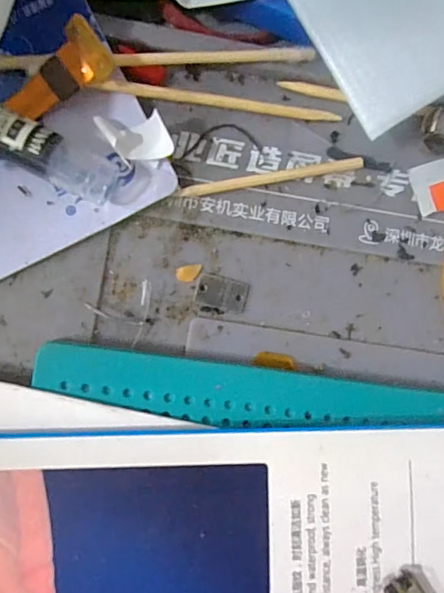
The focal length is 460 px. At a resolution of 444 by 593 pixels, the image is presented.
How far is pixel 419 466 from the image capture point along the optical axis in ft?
0.301

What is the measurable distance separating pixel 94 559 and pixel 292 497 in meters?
0.039

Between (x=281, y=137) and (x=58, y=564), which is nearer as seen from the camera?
(x=58, y=564)

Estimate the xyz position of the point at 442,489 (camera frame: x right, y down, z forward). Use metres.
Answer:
(0.044, 0.038, 0.092)

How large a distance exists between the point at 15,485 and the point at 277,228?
7.4cm

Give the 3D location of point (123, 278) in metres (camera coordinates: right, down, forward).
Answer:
(-0.022, -0.004, 0.102)

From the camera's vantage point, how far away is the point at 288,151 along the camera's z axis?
4.17 inches

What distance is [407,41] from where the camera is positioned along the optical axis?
0.300ft

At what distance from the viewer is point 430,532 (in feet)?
0.299

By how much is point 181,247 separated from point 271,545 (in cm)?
6.3

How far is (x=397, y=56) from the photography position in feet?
0.301

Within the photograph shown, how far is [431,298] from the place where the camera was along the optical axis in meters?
0.107

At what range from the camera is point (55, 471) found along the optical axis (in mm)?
87

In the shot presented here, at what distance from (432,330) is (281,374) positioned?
0.039 m

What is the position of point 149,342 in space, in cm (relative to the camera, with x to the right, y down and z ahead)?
(-1.6, 1.0, 10.1)

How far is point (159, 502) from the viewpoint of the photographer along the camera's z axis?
0.089 m

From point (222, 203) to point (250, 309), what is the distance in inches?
0.97

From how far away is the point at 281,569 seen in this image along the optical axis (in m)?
0.088

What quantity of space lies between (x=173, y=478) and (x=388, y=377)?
0.170 feet

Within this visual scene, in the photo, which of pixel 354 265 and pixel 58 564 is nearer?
pixel 58 564
